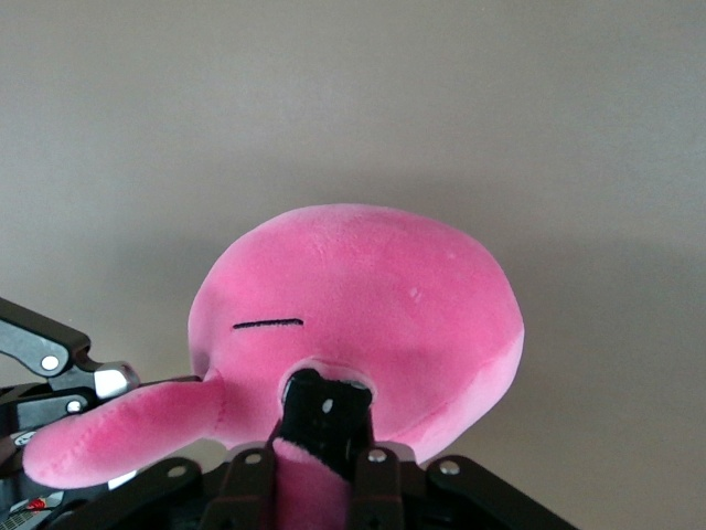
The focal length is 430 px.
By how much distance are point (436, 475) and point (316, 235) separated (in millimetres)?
106

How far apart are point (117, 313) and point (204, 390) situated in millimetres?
706

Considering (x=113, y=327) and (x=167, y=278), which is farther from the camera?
(x=113, y=327)

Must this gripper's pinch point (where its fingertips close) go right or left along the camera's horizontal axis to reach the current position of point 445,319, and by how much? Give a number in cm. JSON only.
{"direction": "right", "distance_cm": 4.6}

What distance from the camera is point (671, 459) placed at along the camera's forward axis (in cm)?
43.7

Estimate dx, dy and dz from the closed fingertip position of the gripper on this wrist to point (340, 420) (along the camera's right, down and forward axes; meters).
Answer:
(0.006, -0.014, -0.035)

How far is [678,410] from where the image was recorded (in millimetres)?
424

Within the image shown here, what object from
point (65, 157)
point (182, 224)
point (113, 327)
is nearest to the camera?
point (182, 224)

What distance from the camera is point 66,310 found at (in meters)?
0.837

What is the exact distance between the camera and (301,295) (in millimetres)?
171

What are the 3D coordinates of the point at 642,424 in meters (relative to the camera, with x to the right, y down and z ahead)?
(0.299, 0.164, 0.440)

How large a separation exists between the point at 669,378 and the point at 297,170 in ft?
1.540

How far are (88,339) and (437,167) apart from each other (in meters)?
0.384

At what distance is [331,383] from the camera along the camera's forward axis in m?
0.137

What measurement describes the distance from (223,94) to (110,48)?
22.1 cm

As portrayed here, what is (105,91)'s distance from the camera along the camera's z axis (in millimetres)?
655

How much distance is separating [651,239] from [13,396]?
0.485 metres

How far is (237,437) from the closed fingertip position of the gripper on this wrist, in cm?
3.9

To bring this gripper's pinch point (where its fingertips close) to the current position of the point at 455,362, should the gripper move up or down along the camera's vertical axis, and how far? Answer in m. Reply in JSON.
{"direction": "up", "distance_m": 0.023}

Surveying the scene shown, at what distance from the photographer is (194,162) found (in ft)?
2.016

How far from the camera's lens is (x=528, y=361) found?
18.75 inches

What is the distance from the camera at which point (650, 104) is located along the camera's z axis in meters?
0.380

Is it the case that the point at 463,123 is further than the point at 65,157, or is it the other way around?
the point at 65,157

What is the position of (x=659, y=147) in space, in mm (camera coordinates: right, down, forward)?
(275, -108, 384)

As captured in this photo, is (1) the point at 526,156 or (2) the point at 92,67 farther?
(2) the point at 92,67

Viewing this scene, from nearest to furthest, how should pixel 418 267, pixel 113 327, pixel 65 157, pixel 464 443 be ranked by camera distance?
pixel 418 267
pixel 464 443
pixel 65 157
pixel 113 327

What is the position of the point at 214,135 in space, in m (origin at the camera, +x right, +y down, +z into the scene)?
(-0.195, -0.182, 0.588)
